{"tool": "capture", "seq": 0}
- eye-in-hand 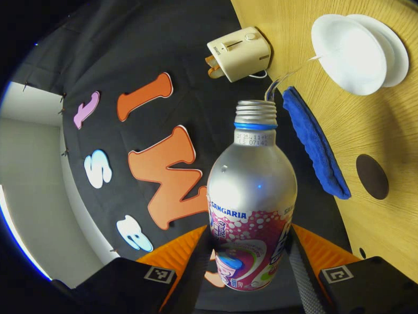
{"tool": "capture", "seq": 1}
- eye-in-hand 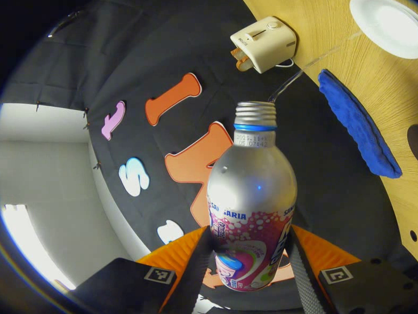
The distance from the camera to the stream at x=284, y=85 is 49.2 centimeters.
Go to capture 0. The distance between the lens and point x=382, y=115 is 10.8 centimeters.
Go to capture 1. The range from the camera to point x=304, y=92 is 45.9 centimeters.
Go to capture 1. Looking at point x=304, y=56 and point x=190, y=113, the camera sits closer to point x=304, y=56.
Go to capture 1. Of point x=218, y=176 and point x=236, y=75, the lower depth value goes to point x=218, y=176.
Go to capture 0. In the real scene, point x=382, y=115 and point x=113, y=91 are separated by 101.4 centimeters, point to point.
